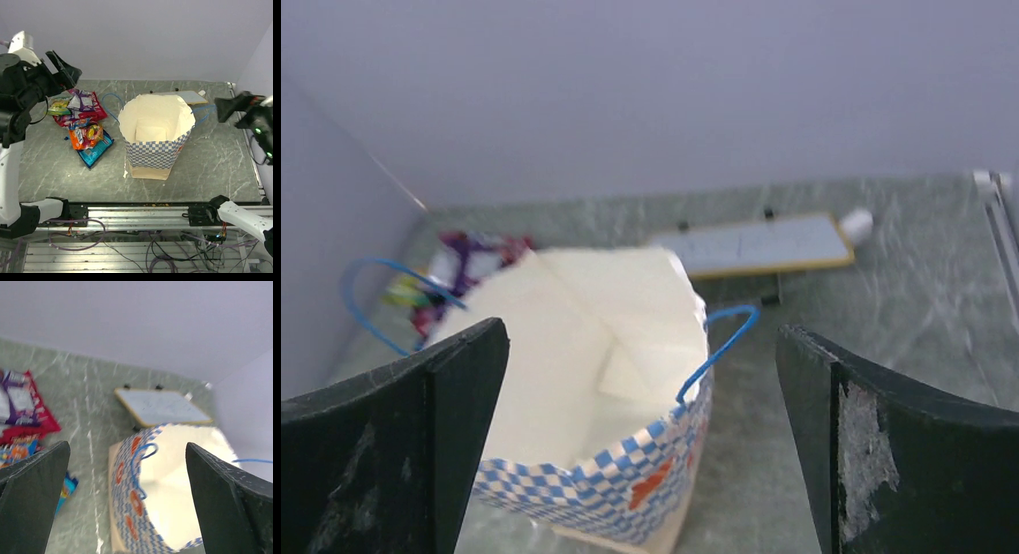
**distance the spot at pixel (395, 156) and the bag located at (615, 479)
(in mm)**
About 898mm.

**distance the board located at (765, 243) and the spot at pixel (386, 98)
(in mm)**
About 734mm.

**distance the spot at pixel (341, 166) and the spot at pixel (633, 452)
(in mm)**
About 898mm.

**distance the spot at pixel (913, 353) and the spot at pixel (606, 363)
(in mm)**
About 431mm.

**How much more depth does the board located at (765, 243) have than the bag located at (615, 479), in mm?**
About 294mm.

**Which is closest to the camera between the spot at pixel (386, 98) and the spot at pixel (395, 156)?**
The spot at pixel (386, 98).

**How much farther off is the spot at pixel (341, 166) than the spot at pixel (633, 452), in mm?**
About 555mm.

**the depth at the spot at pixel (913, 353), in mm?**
About 588mm.

